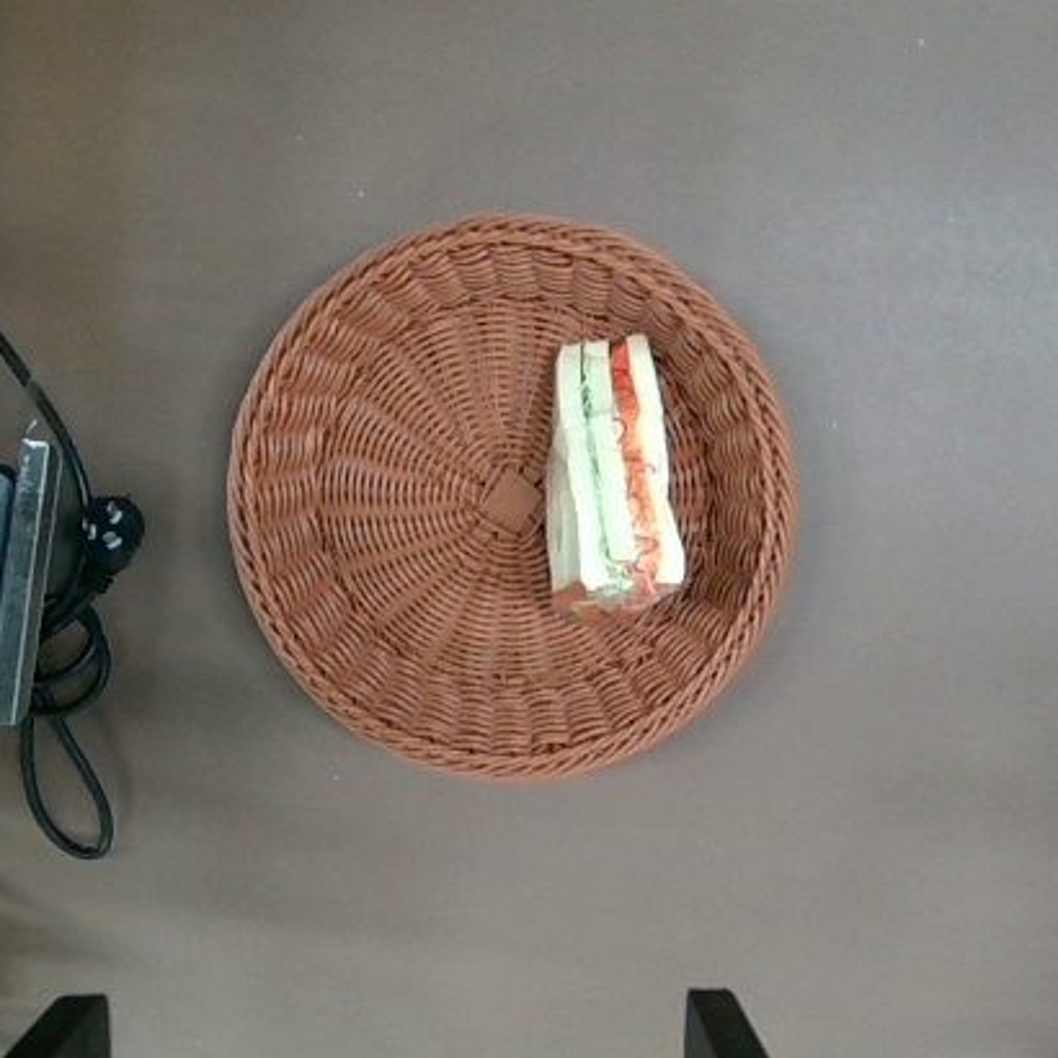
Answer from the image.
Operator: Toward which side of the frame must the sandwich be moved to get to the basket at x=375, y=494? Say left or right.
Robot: Left.
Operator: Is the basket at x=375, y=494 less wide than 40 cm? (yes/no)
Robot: Yes.
